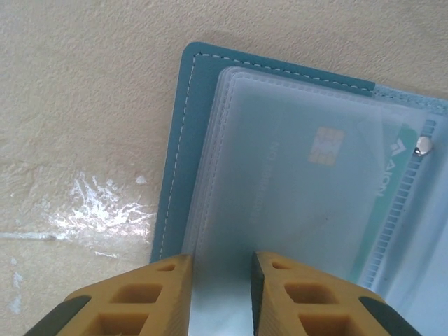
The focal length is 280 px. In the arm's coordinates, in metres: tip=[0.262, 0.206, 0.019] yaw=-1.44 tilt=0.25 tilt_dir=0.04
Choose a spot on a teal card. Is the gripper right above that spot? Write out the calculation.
Teal card: pixel (388, 182)
Spot straight below the gripper: (224, 265)
Gap right in the picture ≈ 0.056 m
Gap up in the picture ≈ 0.027 m
Picture right, in the arm's axes = (cos(yaw), sin(yaw)) = (cos(-1.44), sin(-1.44)) = (0.130, -0.991)
Picture up, in the arm's axes = (-sin(yaw), cos(yaw)) = (0.991, 0.130)
Move = gap right × picture right + gap up × picture up = 0.056 × (0.130, -0.991) + 0.027 × (0.991, 0.130) = (0.034, -0.052) m
Target = tip + move = (0.262, 0.206) + (0.034, -0.052) = (0.296, 0.154) m
Distance to move = √(0.034² + (-0.052)²) = 0.062 m
Lined up (within 0.02 m)? 0.062 ≥ 0.02, so no
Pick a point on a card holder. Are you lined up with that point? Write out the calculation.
Card holder: pixel (176, 140)
Spot straight below the gripper: (224, 265)
Gap right in the picture ≈ -0.016 m
Gap up in the picture ≈ 0.041 m
Picture right, in the arm's axes = (cos(yaw), sin(yaw)) = (cos(-1.44), sin(-1.44)) = (0.130, -0.991)
Picture up, in the arm's axes = (-sin(yaw), cos(yaw)) = (0.991, 0.130)
Move = gap right × picture right + gap up × picture up = -0.016 × (0.130, -0.991) + 0.041 × (0.991, 0.130) = (0.039, 0.021) m
Target = tip + move = (0.262, 0.206) + (0.039, 0.021) = (0.301, 0.227) m
Distance to move = √(0.039² + 0.021²) = 0.044 m
Lined up (within 0.02 m)? 0.044 ≥ 0.02, so no
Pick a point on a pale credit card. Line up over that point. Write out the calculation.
Pale credit card: pixel (308, 176)
Spot straight below the gripper: (224, 265)
Gap right in the picture ≈ 0.026 m
Gap up in the picture ≈ 0.031 m
Picture right, in the arm's axes = (cos(yaw), sin(yaw)) = (cos(-1.44), sin(-1.44)) = (0.130, -0.991)
Picture up, in the arm's axes = (-sin(yaw), cos(yaw)) = (0.991, 0.130)
Move = gap right × picture right + gap up × picture up = 0.026 × (0.130, -0.991) + 0.031 × (0.991, 0.130) = (0.034, -0.022) m
Target = tip + move = (0.262, 0.206) + (0.034, -0.022) = (0.296, 0.184) m
Distance to move = √(0.034² + (-0.022)²) = 0.040 m
Lined up before moving (within 0.02 m)? 0.040 ≥ 0.02, so no
